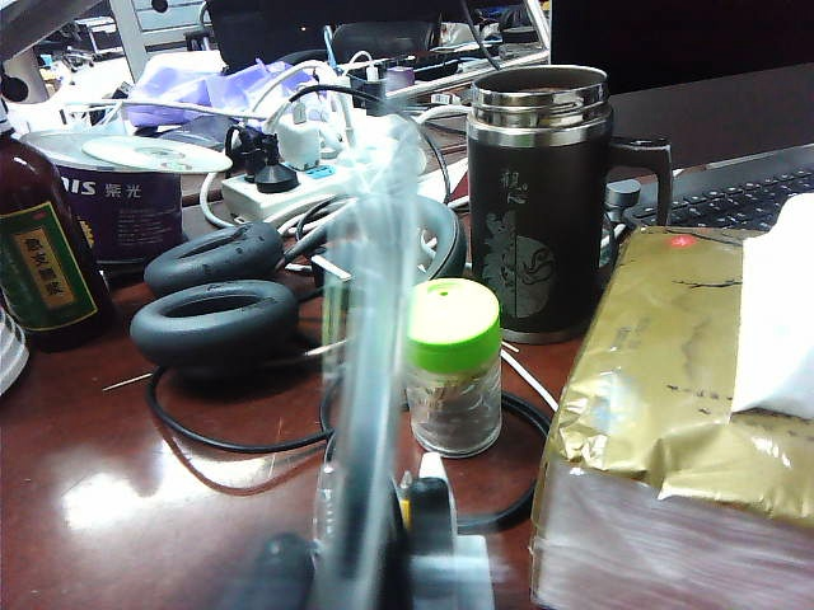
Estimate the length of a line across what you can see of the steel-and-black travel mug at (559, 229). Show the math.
Real size ≈ 16.2 cm
Endpoints: (555, 66), (563, 339)
Size in the image = sqrt((563 - 555)^2 + (339 - 66)^2) = 273 px
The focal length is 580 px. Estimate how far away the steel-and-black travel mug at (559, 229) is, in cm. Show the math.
Depth = focal length * real size / size in the image = 580 * 16.2 / 273 = 34.4 cm
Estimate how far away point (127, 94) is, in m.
0.83
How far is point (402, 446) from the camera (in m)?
0.31
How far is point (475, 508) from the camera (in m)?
0.27
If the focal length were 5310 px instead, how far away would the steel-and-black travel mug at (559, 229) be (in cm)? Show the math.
Depth = focal length * real size / size in the image = 5310 * 16.2 / 273 = 315.1 cm
